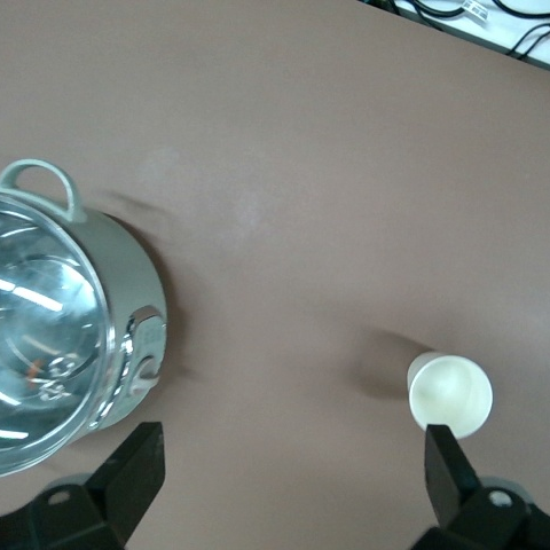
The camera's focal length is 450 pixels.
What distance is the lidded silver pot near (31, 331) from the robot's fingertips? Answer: 0.409 metres
